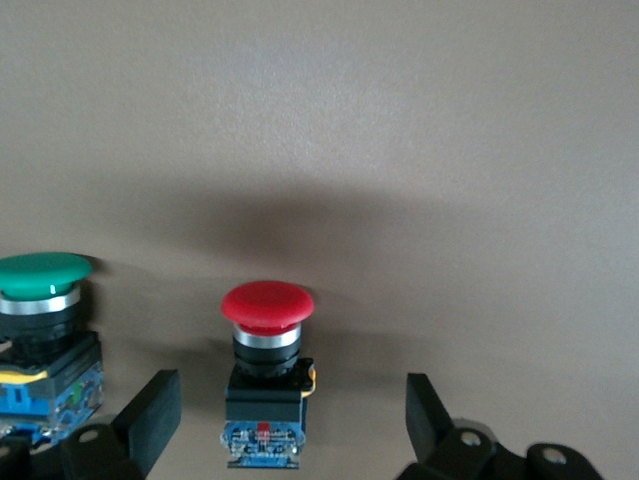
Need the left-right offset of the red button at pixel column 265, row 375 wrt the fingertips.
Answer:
0.013 m left
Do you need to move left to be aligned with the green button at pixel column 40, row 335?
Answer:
yes
